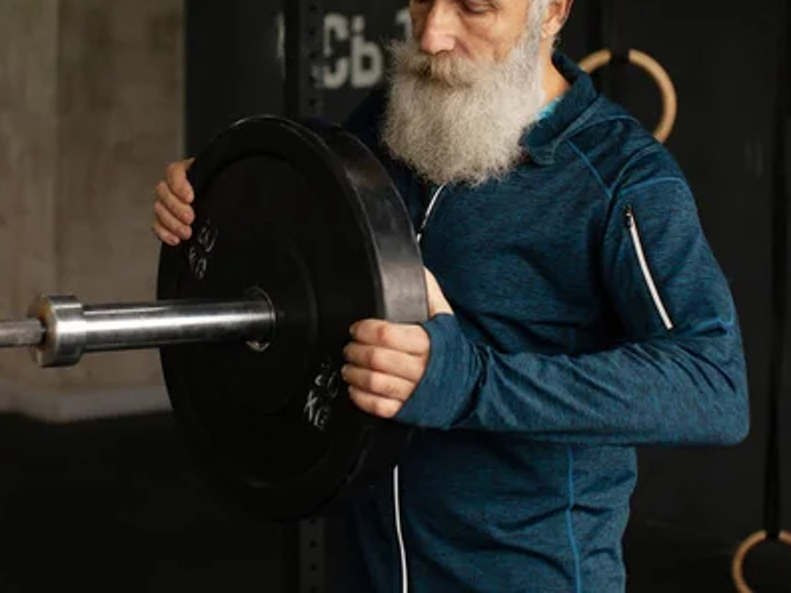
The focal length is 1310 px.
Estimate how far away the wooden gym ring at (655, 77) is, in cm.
271.5
